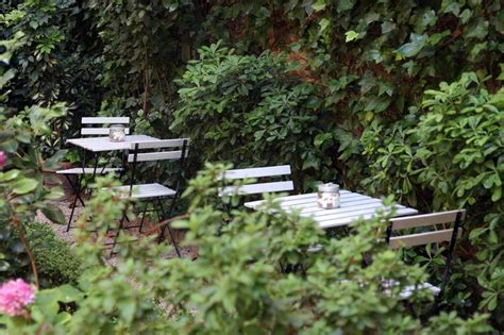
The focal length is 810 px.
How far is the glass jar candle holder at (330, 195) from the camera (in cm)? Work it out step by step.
Opposite edges: (329, 182), (329, 209)
Real size ≈ 12.4 cm
Apparent size = 209 − 182 = 27 px
Distance = focal length × real size / apparent size = 810 × 12.4 / 27 = 372.0 cm
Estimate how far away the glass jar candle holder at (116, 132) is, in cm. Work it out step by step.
Opposite edges: (117, 124), (117, 141)
Real size ≈ 12.9 cm
Apparent size = 141 − 124 = 17 px
Distance = focal length × real size / apparent size = 810 × 12.9 / 17 = 614.6 cm
